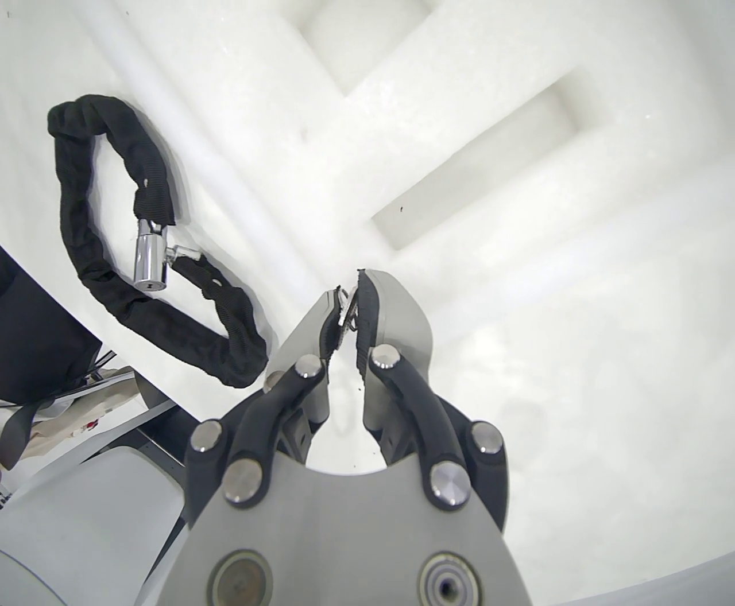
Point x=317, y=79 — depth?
11.4 centimeters
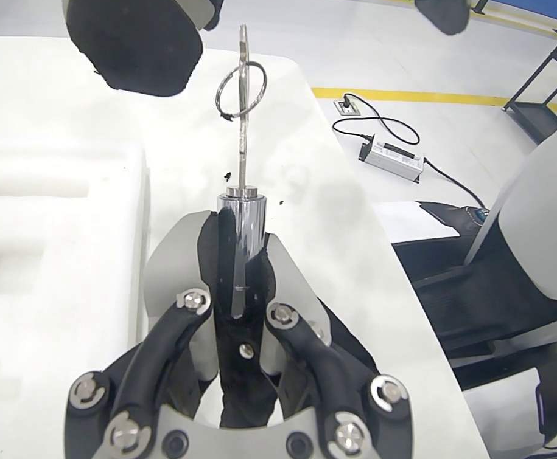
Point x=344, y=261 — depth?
33.8 centimeters
